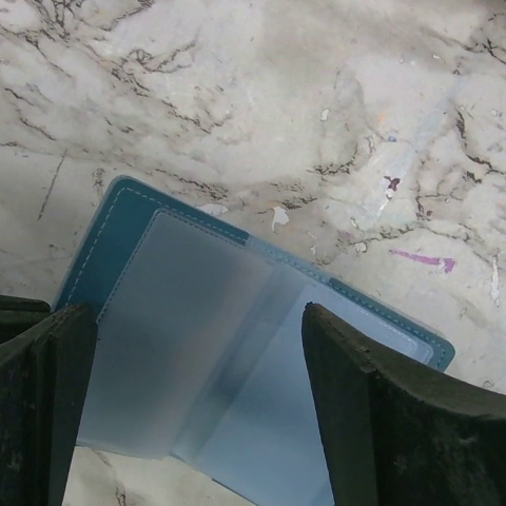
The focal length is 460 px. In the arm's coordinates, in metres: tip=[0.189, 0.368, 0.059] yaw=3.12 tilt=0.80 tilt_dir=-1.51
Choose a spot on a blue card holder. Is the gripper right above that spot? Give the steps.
Blue card holder: at (198, 294)
Spot straight below the gripper: (199, 308)
Offset right in the picture ~ 0.000 m
Offset up in the picture ~ 0.005 m
Picture right, in the arm's axes = (cos(yaw), sin(yaw)) = (cos(3.12), sin(3.12)) = (-1.000, 0.022)
Picture up, in the arm's axes = (-sin(yaw), cos(yaw)) = (-0.022, -1.000)
Move = offset right * picture right + offset up * picture up = 0.000 * (-1.000, 0.022) + 0.005 * (-0.022, -1.000) = (0.000, -0.005) m
Target = tip + move = (0.189, 0.368) + (0.000, -0.005) = (0.189, 0.363) m
Distance to move = sqrt(0.000**2 + (-0.005)**2) = 0.005 m
Lined up (within 0.02 m)? 0.005 < 0.02, so yes
